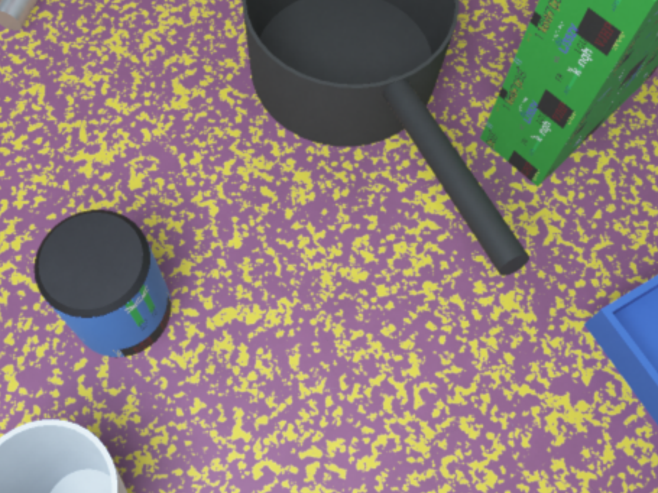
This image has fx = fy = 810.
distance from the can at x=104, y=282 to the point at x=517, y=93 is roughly 32.7 cm
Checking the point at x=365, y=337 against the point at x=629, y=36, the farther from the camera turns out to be the point at x=365, y=337.
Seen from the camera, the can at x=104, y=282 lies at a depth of 50.9 cm.
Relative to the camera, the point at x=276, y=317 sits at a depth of 62.0 cm.
